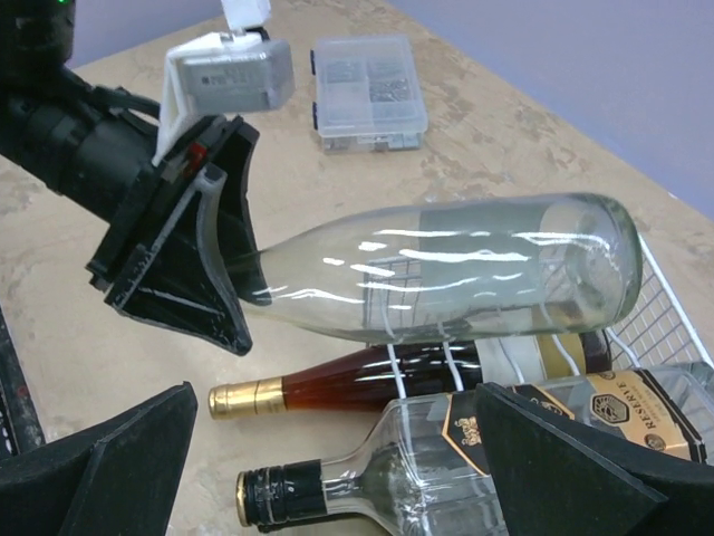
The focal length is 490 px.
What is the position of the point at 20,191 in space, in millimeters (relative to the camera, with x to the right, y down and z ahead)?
(-421, -96, 589)

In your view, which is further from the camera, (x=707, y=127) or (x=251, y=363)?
(x=707, y=127)

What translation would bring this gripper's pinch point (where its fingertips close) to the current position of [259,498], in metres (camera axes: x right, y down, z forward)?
(-0.045, 0.083, 0.105)

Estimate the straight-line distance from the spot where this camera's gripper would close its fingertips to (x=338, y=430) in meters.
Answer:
0.297

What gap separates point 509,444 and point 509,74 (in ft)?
2.285

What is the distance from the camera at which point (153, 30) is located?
0.787m

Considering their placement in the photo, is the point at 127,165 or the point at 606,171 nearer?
the point at 127,165

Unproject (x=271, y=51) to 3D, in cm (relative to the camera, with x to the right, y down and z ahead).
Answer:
(-3.5, -8.9, 19.9)

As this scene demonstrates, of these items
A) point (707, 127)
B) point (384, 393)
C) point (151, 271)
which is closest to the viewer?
point (151, 271)

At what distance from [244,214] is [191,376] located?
0.737ft

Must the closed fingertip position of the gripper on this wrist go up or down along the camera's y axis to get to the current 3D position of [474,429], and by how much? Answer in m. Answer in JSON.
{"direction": "down", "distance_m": 0.046}

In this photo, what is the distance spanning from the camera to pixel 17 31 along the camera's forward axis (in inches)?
7.63

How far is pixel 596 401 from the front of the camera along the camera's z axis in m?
0.265

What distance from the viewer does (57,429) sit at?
424mm

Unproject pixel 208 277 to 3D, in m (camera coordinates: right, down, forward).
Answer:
(-0.081, 0.005, 0.261)

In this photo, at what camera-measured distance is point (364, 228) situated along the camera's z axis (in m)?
0.290

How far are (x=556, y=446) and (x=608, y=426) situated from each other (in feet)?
0.619

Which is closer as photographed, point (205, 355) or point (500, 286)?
point (500, 286)

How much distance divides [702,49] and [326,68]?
428 mm

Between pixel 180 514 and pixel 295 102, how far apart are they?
53.0 cm

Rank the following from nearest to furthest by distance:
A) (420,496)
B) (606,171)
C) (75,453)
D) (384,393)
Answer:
1. (75,453)
2. (420,496)
3. (384,393)
4. (606,171)

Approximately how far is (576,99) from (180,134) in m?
0.582

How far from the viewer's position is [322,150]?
627 millimetres

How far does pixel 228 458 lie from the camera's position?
0.411 m

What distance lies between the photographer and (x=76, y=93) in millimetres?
235

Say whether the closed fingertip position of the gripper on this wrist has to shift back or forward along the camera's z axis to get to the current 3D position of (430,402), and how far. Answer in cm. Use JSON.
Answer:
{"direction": "forward", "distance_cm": 12.4}

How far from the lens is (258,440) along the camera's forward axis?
0.419 metres
